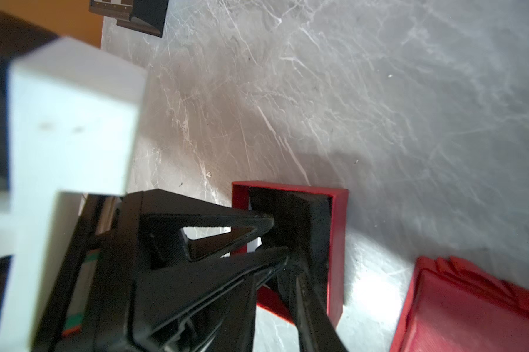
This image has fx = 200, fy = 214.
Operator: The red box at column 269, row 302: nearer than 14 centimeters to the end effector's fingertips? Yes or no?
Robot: Yes
